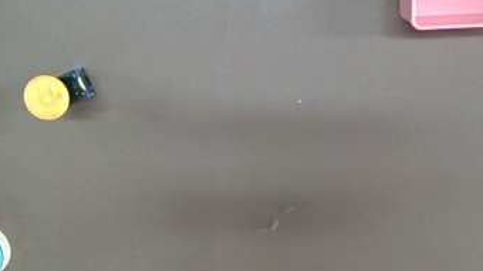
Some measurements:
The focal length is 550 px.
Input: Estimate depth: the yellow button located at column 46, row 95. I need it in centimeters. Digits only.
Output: 46.9
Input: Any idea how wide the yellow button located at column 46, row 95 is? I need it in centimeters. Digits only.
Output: 3.7
